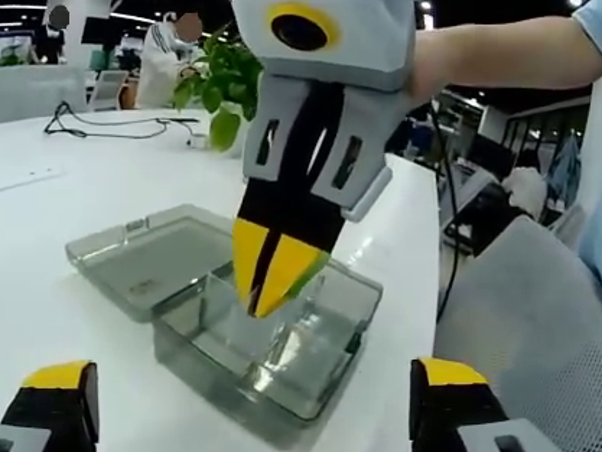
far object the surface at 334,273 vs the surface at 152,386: surface at 334,273
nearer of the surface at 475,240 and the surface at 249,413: surface at 249,413
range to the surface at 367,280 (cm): 26
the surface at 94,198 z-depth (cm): 34
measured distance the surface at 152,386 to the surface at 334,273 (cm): 18
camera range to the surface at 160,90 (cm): 140
